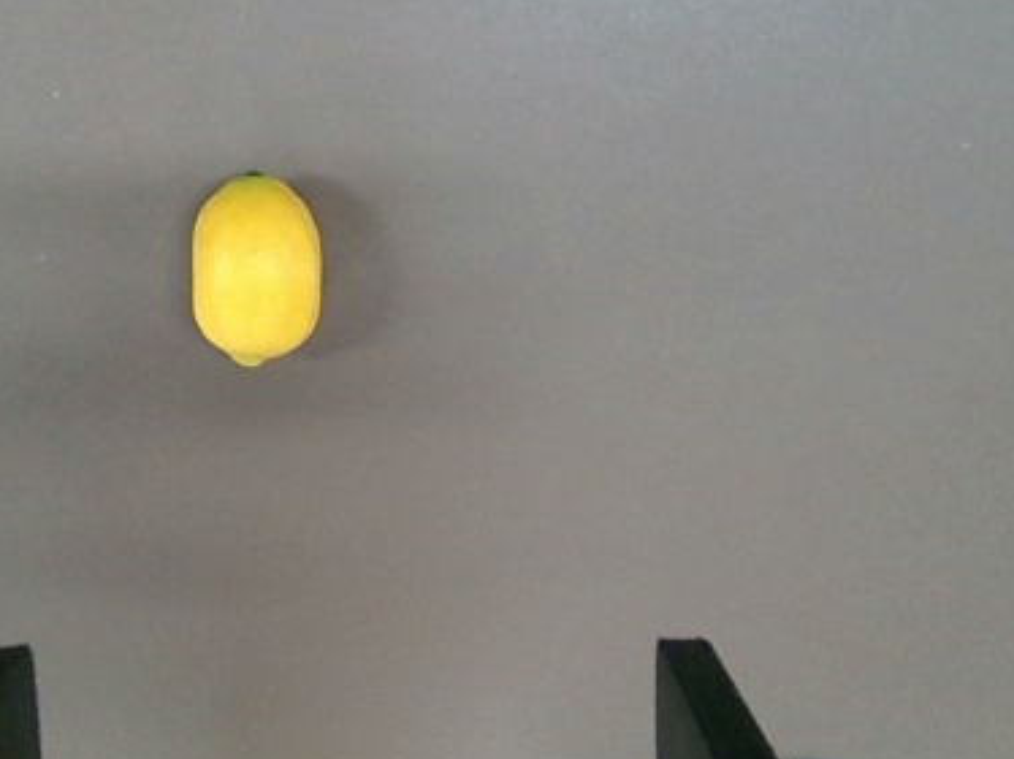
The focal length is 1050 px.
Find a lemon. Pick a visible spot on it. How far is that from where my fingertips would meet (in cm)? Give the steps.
Where the fingertips would meet: pixel (347, 660), depth ≈ 16.4 cm
Lemon: pixel (256, 234), depth ≈ 46.5 cm
Forward = object depth − fingertip depth = 46.5 − 16.4 = 30.1 cm
Right of the fingertips ≈ -6.0 cm
Down from the fingertips ≈ -7.9 cm
Distance = √(forward² + right² + down²) = √(30.1² + (-6.0)² + (-7.9)²) = 31.7 cm
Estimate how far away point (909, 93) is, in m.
0.497
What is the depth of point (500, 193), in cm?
51.6
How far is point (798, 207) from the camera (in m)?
0.510
